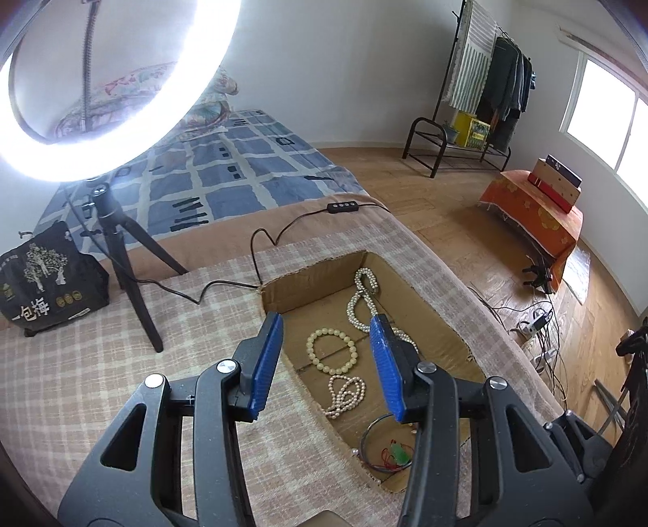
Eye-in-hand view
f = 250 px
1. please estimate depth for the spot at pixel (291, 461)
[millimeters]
Roughly 186 millimeters from the viewpoint.
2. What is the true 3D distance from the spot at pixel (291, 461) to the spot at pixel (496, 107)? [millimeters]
It comes to 2370 millimeters.
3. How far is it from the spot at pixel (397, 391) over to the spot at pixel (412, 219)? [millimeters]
Looks like 1184 millimeters.
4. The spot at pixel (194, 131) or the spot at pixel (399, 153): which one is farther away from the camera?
The spot at pixel (399, 153) is further away.
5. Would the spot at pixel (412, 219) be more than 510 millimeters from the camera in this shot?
yes
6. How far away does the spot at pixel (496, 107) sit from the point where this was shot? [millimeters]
The camera is 1411 millimeters from the spot at pixel (496, 107).
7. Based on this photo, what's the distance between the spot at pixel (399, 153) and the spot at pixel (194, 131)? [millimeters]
1594 millimeters
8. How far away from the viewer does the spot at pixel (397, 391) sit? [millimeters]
About 68 millimeters.
